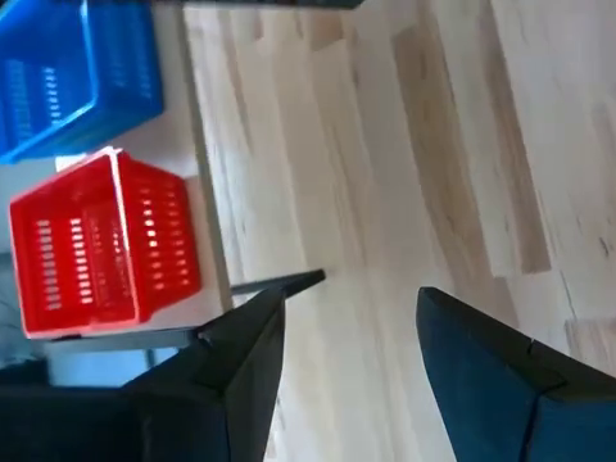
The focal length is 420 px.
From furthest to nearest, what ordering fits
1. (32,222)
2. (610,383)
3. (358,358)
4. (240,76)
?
(240,76) > (358,358) > (32,222) > (610,383)

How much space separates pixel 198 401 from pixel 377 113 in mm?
375

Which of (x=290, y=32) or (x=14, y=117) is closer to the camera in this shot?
(x=14, y=117)

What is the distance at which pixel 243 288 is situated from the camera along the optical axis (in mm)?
482

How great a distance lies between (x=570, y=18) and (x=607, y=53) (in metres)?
0.039

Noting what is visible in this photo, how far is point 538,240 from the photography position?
320mm

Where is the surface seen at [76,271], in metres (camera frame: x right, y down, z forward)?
(-0.202, 0.035, 0.367)

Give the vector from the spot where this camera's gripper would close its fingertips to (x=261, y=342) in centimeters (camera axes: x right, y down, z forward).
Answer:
(-2.2, 0.0, -3.3)

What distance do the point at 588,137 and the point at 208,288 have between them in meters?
0.303

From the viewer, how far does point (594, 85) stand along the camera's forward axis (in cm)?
29.8

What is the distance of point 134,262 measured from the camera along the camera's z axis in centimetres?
25.3

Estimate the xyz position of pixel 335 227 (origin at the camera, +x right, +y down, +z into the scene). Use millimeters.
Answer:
(28, -3, 420)

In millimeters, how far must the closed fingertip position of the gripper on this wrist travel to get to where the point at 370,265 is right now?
295

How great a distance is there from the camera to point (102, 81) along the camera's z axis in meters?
0.274

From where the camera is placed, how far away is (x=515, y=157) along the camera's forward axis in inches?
12.93

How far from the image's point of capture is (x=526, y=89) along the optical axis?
0.323m

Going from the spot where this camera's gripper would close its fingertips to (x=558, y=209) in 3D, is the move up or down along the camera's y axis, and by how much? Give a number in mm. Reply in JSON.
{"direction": "up", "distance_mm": 36}

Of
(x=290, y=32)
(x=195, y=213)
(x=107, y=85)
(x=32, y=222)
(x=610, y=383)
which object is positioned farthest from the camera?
(x=290, y=32)

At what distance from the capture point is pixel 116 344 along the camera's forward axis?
322 millimetres

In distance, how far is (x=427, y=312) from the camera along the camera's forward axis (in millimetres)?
97

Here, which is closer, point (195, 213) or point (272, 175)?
point (195, 213)

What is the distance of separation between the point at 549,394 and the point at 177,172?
307 millimetres

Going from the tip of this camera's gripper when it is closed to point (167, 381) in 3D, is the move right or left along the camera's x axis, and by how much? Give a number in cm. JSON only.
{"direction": "left", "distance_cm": 3.4}

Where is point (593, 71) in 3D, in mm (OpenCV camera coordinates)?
(211, -118, 298)

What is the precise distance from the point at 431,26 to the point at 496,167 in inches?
5.47

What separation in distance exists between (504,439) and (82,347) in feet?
1.187

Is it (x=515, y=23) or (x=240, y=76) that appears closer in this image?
(x=515, y=23)
